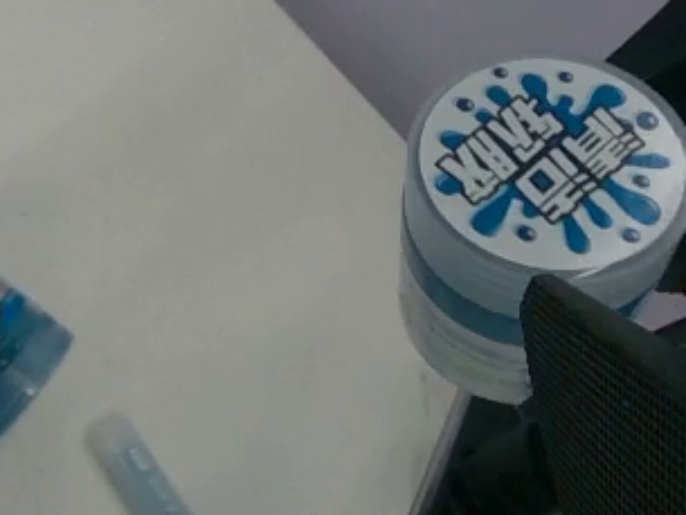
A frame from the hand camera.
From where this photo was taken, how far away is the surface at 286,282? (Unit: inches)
It's roughly 23.9 in from the lens.
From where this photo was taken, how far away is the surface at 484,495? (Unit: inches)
It's roughly 23.5 in from the lens.
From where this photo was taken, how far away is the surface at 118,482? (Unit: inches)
It's roughly 18.0 in from the lens.
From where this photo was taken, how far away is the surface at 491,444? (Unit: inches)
It's roughly 24.0 in from the lens.
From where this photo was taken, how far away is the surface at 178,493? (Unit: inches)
It's roughly 18.8 in from the lens.
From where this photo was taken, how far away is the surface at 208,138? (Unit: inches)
It's roughly 24.4 in from the lens.
